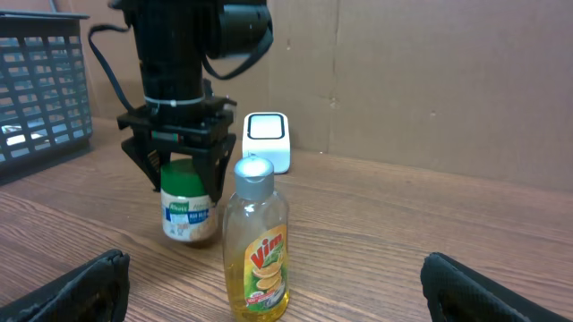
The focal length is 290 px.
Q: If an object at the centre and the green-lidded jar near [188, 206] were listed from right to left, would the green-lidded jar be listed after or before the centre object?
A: after
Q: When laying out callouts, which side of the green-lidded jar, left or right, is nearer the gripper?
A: right
